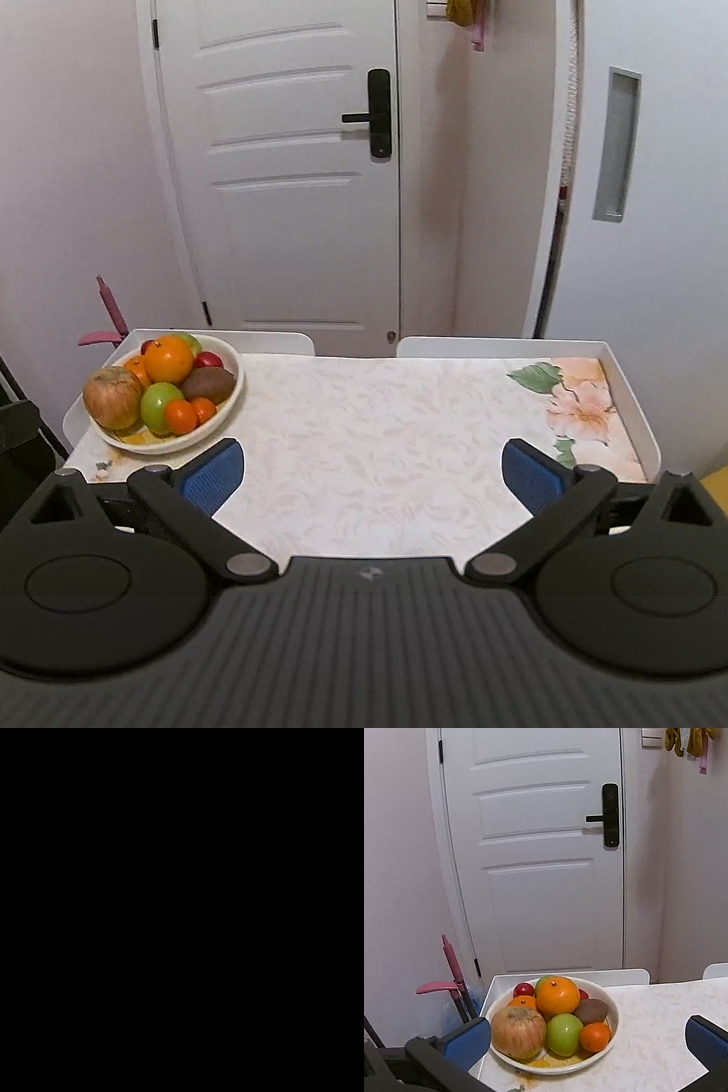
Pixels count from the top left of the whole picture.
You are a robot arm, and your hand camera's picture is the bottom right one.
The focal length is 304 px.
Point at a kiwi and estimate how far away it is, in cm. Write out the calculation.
Position in the image: (591, 1009)
Edges: (579, 1003), (604, 1019)
Size in the image = sqrt((604 - 579)^2 + (1019 - 1003)^2) = 30 px
Actual size: about 4.2 cm
Distance from the camera = focal length * actual size / size in the image = 304 * 4.2 / 30 = 42.6 cm
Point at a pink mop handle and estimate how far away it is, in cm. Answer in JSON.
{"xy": [452, 970], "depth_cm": 60.7}
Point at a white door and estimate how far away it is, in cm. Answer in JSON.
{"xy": [536, 832], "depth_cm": 119.9}
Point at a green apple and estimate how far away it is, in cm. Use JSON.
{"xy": [565, 1033], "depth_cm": 37.3}
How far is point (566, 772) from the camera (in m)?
1.081
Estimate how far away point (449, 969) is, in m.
1.287
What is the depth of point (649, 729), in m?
0.988
